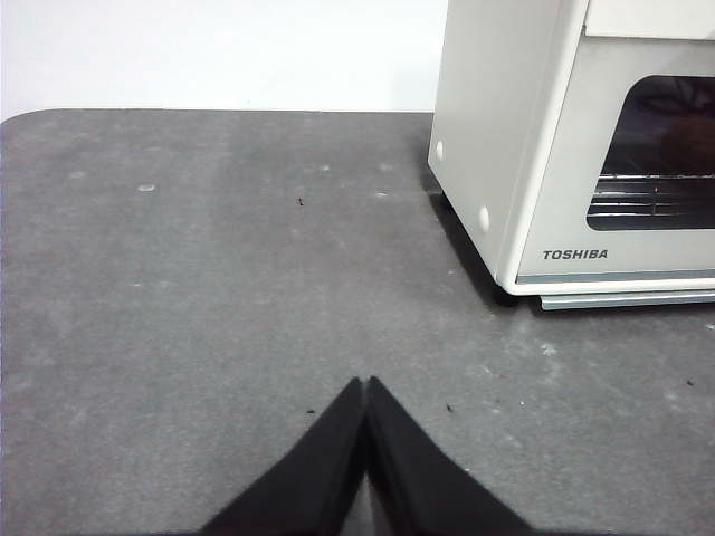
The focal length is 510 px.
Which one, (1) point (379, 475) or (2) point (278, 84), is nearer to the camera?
(1) point (379, 475)

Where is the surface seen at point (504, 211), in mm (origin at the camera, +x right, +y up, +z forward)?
(84, 35, 307)

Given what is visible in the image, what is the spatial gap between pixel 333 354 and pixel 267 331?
0.046 metres

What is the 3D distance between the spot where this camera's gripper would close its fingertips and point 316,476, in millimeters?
45

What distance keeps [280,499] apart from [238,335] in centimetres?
24.9

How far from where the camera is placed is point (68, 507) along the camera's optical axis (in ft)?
0.713

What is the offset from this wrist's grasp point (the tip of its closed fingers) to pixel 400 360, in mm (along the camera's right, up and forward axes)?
(20, -25, 179)

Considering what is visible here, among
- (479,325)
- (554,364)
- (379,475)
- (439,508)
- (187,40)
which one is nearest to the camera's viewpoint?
(439,508)

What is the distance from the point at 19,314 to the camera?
32.0 cm

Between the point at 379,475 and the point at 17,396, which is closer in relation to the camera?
the point at 379,475

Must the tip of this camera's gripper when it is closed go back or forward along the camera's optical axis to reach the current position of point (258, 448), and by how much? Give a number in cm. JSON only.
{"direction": "forward", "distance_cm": 12.4}

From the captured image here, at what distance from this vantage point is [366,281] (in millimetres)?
369

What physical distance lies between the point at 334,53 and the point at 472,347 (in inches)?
19.56

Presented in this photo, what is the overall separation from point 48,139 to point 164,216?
255 millimetres

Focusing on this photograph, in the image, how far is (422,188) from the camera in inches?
20.25

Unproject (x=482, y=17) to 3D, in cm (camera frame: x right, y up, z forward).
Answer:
(7.6, 16.5, 33.4)

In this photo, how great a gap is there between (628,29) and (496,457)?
8.29 inches

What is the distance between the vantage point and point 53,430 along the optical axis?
0.818ft

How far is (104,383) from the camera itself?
0.276 meters

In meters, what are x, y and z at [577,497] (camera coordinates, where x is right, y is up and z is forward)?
(0.096, -0.105, 0.233)

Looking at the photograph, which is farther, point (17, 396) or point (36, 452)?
point (17, 396)

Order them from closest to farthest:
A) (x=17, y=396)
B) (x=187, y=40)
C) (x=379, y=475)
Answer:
(x=379, y=475), (x=17, y=396), (x=187, y=40)

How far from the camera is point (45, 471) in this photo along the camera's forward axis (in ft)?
0.756

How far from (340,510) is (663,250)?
0.989 feet

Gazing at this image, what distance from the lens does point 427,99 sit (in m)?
0.718

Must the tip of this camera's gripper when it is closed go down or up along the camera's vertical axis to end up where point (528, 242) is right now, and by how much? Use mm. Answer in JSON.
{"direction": "up", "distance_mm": 45}

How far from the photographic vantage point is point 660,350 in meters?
0.322
